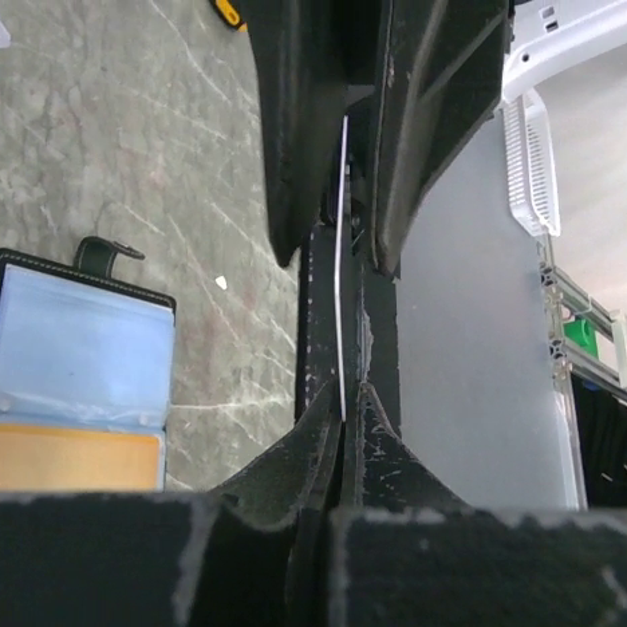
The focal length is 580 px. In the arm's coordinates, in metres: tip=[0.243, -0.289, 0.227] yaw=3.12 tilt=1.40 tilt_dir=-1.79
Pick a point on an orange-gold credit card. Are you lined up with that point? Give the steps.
Orange-gold credit card: at (43, 458)
Spot straight below the gripper: (34, 474)
Error right in the picture ≈ 0.003 m
Error up in the picture ≈ 0.008 m
Picture right, in the arm's axes = (cos(yaw), sin(yaw)) = (cos(3.12), sin(3.12)) = (-1.000, 0.022)
Picture up, in the arm's axes = (-sin(yaw), cos(yaw)) = (-0.022, -1.000)
Move = error right × picture right + error up × picture up = 0.003 × (-1.000, 0.022) + 0.008 × (-0.022, -1.000) = (-0.003, -0.008) m
Goal = tip + move = (0.243, -0.289) + (-0.003, -0.008) = (0.240, -0.297) m
Length of the move = √((-0.003)² + (-0.008)²) = 0.009 m
Lined up (within 0.02 m)? 0.009 < 0.02, so yes
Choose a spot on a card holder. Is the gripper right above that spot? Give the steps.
Card holder: at (74, 342)
Spot straight below the gripper: (34, 474)
Error right in the picture ≈ 0.004 m
Error up in the picture ≈ 0.069 m
Picture right, in the arm's axes = (cos(yaw), sin(yaw)) = (cos(3.12), sin(3.12)) = (-1.000, 0.022)
Picture up, in the arm's axes = (-sin(yaw), cos(yaw)) = (-0.022, -1.000)
Move = error right × picture right + error up × picture up = 0.004 × (-1.000, 0.022) + 0.069 × (-0.022, -1.000) = (-0.006, -0.069) m
Goal = tip + move = (0.243, -0.289) + (-0.006, -0.069) = (0.237, -0.358) m
Length of the move = √((-0.006)² + (-0.069)²) = 0.069 m
Lined up (within 0.02 m)? 0.069 ≥ 0.02, so no
